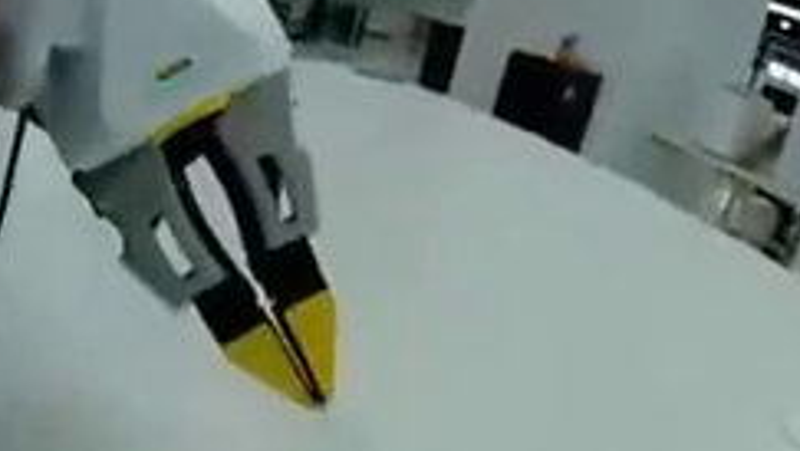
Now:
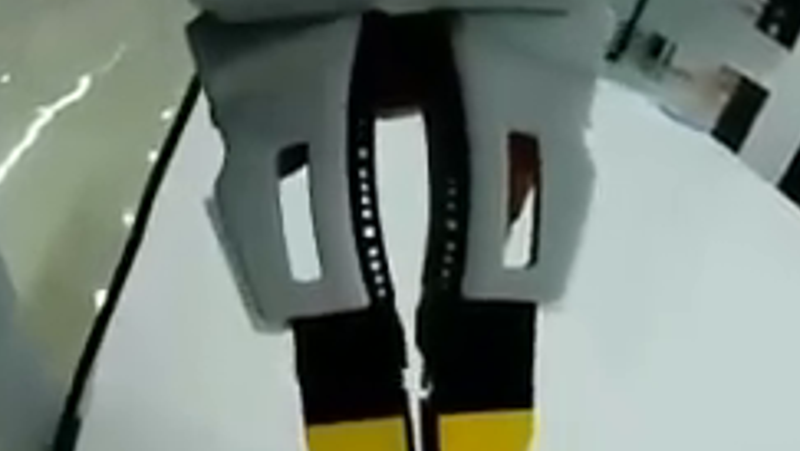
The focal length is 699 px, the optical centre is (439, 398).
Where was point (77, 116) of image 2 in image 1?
out of view
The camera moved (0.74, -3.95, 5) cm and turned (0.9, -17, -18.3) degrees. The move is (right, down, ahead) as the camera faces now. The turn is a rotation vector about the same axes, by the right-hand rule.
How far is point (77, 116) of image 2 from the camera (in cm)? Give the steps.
Same point in image 1: out of view, so can't triangulate
Depth ≈ 226.2 cm
